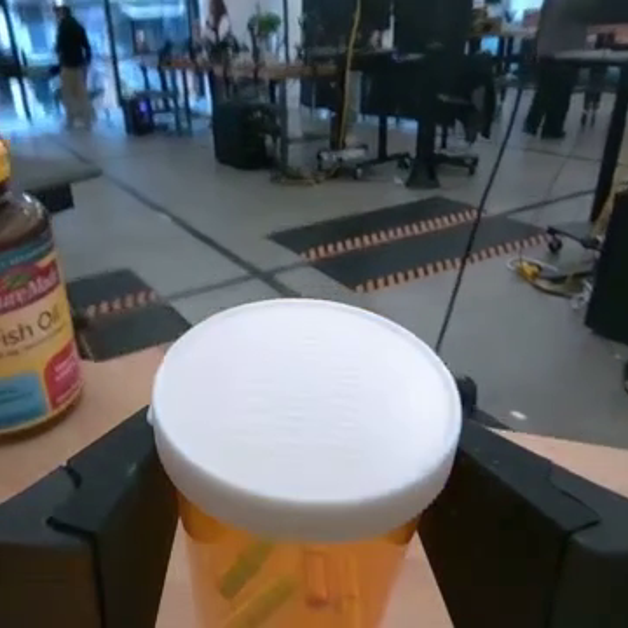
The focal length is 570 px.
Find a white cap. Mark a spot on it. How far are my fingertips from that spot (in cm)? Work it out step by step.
Where the fingertips would meet: at (298, 410), depth ≈ 10.9 cm
White cap: at (307, 402), depth ≈ 8.2 cm
Ahead = object depth - fingertip depth = 8.2 - 10.9 = -2.7 cm
Right of the fingertips ≈ -0.1 cm
Down from the fingertips ≈ -0.6 cm
Straight-line distance = √(ahead² + right² + down²) = √((-2.7)² + (-0.1)² + (-0.6)²) = 2.8 cm
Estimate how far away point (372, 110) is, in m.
4.313
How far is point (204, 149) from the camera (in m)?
5.527
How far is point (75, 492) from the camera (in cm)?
6.6
